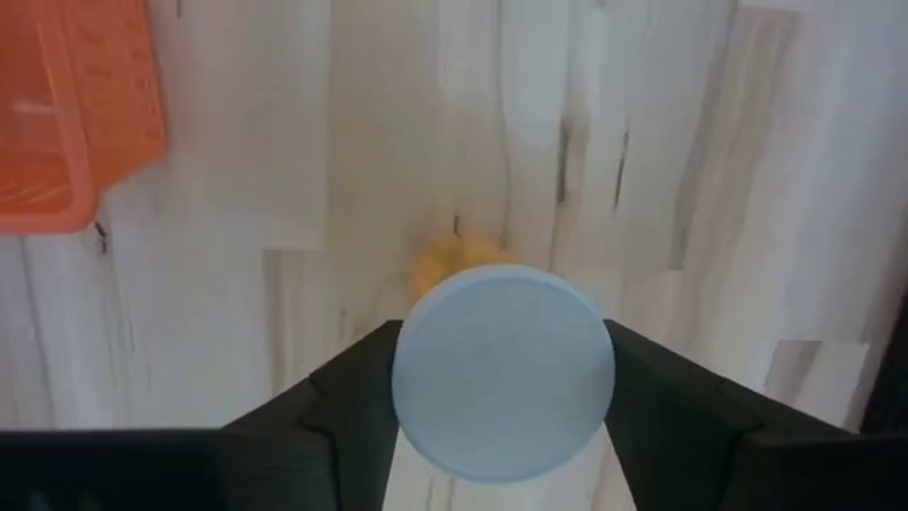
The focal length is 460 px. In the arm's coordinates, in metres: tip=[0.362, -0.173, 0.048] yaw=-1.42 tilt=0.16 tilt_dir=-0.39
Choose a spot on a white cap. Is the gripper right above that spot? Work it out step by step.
White cap: at (502, 378)
Where the gripper would land: (499, 337)
Offset right in the picture ~ -0.003 m
Offset up in the picture ~ 0.000 m
Picture right, in the arm's axes = (cos(yaw), sin(yaw)) = (cos(-1.42), sin(-1.42)) = (0.150, -0.989)
Picture up, in the arm's axes = (-sin(yaw), cos(yaw)) = (0.989, 0.150)
Move = offset right * picture right + offset up * picture up = -0.003 * (0.150, -0.989) + 0.000 * (0.989, 0.150) = (0.000, 0.003) m
Goal = tip + move = (0.362, -0.173) + (0.000, 0.003) = (0.362, -0.170) m
Distance to move = sqrt(0.000**2 + 0.003**2) = 0.003 m
Lined up (within 0.02 m)? 0.003 < 0.02, so yes
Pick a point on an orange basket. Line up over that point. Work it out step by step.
Orange basket: at (80, 97)
Where the gripper would land: (499, 337)
Offset right in the picture ~ -0.086 m
Offset up in the picture ~ 0.054 m
Picture right, in the arm's axes = (cos(yaw), sin(yaw)) = (cos(-1.42), sin(-1.42)) = (0.150, -0.989)
Picture up, in the arm's axes = (-sin(yaw), cos(yaw)) = (0.989, 0.150)
Move = offset right * picture right + offset up * picture up = -0.086 * (0.150, -0.989) + 0.054 * (0.989, 0.150) = (0.041, 0.093) m
Goal = tip + move = (0.362, -0.173) + (0.041, 0.093) = (0.403, -0.080) m
Distance to move = sqrt(0.041**2 + 0.093**2) = 0.102 m
Lined up before moving (within 0.02 m)? 0.102 >= 0.02, so no
